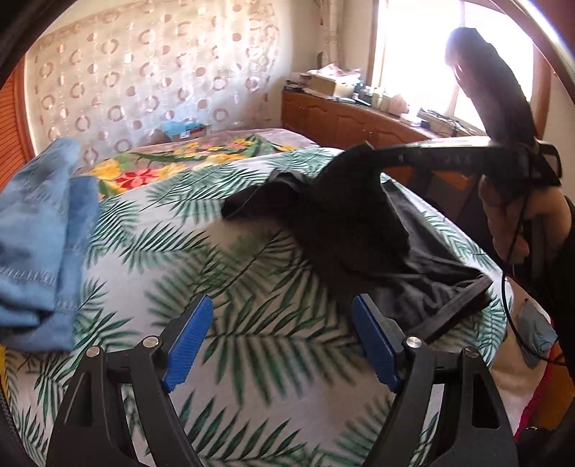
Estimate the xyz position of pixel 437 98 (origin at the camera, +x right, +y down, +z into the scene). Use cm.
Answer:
(112.4, -104.9, 106.3)

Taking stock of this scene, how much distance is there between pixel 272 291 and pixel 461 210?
840 mm

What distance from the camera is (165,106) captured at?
1.407 meters

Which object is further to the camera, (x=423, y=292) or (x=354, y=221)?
(x=354, y=221)

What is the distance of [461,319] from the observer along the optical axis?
16.8cm

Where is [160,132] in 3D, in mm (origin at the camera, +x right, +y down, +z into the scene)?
(-1042, -950, 1520)

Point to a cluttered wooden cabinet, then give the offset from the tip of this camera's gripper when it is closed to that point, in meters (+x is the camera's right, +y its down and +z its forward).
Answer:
[345,115], offset (0.454, -0.952, 1.234)

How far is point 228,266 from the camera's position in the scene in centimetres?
20.8

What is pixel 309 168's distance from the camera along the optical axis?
1.213 ft

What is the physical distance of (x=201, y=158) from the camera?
99.3 cm

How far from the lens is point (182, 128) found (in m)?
1.528

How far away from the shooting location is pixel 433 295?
0.156 meters

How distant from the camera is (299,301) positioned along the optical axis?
7.28 inches

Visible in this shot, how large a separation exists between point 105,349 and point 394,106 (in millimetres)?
1811

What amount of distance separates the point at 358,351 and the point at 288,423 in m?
0.077

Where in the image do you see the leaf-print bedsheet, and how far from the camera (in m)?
(173, 252), 0.214 m

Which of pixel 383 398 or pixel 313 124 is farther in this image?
pixel 313 124

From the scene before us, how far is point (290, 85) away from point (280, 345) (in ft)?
7.245

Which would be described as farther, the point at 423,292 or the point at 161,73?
the point at 161,73
